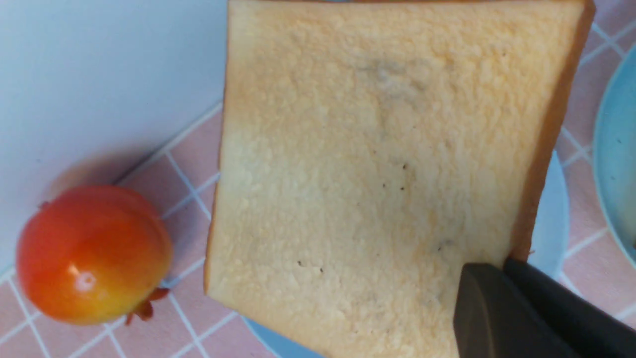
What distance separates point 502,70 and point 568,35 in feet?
0.05

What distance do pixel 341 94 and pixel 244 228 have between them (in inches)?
1.87

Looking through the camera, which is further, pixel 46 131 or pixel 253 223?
pixel 46 131

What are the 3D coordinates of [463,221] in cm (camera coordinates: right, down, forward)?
(3.5, 0.9, 11.0)

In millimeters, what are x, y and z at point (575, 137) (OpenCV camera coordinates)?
(139, -25, 246)

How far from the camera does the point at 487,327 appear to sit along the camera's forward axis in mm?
89

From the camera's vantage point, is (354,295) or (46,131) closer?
(354,295)

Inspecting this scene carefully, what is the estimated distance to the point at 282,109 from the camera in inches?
4.83

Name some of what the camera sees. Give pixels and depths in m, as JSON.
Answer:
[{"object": "toast slice", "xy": [372, 174], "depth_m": 0.116}]

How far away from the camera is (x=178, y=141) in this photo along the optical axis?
0.984ft

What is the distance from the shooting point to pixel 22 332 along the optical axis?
30.8 centimetres

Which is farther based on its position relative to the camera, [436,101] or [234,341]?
[234,341]

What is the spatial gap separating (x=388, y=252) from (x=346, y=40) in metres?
0.06

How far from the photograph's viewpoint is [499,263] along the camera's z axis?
0.11 metres

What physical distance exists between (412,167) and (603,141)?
17.6 centimetres

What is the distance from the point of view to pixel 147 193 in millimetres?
302

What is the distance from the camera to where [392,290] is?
0.12 metres

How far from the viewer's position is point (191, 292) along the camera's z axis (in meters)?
0.28
